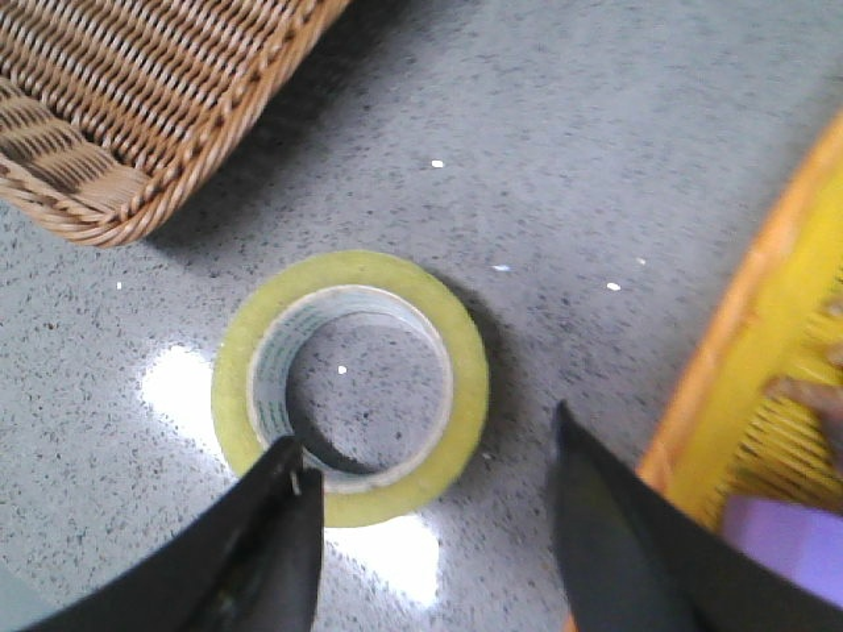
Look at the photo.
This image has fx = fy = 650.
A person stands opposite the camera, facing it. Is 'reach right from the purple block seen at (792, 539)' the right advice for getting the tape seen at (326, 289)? yes
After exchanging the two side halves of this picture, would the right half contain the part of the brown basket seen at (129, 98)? yes
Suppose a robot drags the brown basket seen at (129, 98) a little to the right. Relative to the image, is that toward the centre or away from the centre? toward the centre
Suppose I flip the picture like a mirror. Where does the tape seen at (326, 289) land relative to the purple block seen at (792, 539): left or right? right
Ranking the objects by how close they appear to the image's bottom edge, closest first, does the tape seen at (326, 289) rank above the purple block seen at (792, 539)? no
